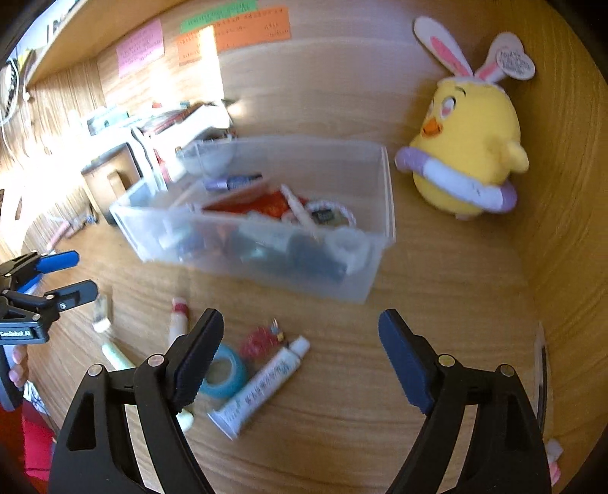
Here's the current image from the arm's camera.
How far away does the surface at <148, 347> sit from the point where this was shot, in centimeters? 16.1 cm, roughly.
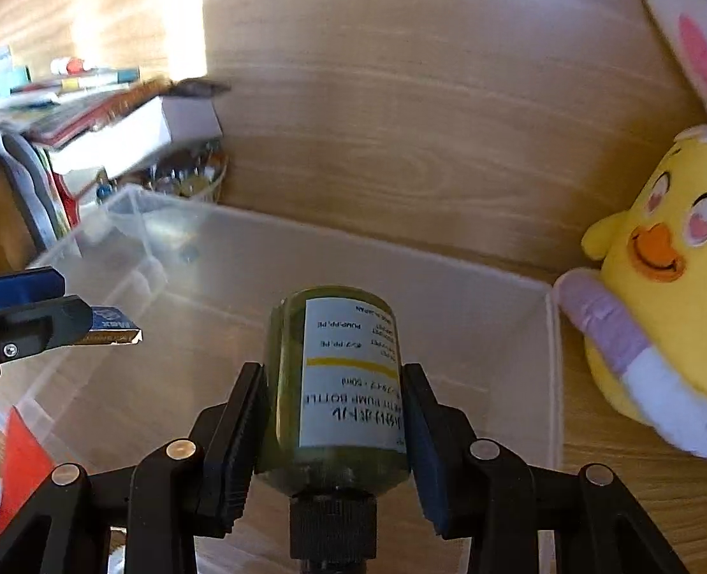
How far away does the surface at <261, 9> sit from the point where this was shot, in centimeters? 22.5 cm, roughly.
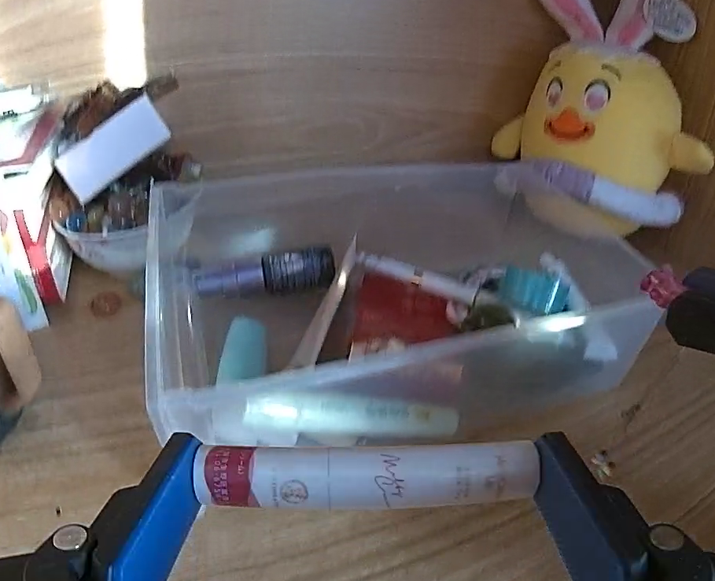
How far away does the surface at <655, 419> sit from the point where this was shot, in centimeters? 24.5 cm, roughly.
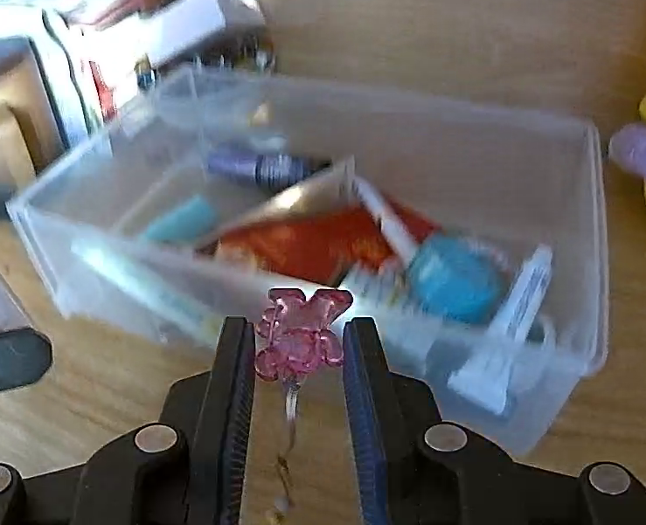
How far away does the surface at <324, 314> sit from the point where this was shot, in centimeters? 13.7 cm, roughly.
